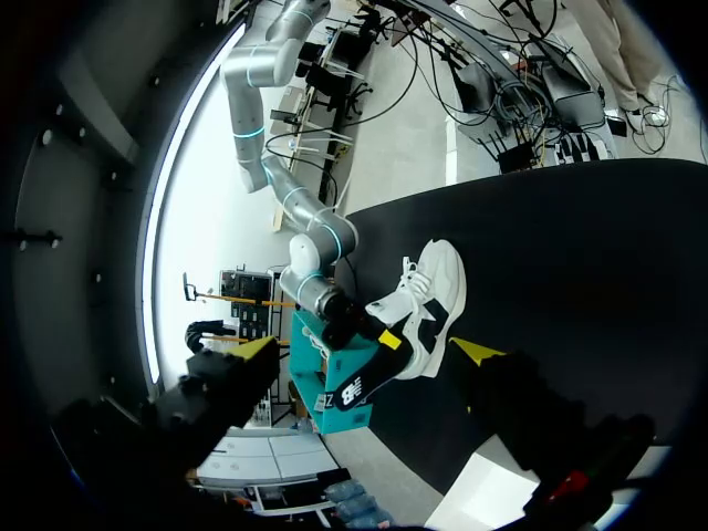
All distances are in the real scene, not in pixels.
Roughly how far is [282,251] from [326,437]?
2833 millimetres

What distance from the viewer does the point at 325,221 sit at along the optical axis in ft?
2.094

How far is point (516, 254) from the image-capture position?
0.319 meters

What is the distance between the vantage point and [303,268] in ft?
1.923

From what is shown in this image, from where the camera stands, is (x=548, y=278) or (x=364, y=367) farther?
(x=364, y=367)

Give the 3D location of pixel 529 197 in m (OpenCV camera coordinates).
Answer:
(0.280, -0.104, 0.300)

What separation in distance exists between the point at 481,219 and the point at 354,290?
50.2cm

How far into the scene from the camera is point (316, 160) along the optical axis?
11.571ft

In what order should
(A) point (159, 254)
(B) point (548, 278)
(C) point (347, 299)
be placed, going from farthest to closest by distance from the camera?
(A) point (159, 254), (C) point (347, 299), (B) point (548, 278)

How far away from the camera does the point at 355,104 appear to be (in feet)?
9.848

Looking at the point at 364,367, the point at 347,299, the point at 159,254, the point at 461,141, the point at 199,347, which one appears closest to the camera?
the point at 364,367

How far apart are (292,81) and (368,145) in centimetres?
232.5

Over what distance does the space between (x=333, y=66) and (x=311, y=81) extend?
139.8 cm

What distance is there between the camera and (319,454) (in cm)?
237.8

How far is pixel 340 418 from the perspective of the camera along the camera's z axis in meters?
0.545

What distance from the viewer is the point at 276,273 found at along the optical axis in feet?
9.424

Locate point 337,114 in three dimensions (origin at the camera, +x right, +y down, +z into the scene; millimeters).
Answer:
(-382, -2571, 3529)

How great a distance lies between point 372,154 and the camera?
7.959 feet

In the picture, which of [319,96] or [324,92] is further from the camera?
[319,96]

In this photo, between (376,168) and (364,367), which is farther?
(376,168)

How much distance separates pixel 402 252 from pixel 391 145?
1.902m

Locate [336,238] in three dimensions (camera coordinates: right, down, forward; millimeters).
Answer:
(-61, -58, 621)

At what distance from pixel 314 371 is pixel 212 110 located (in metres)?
3.776
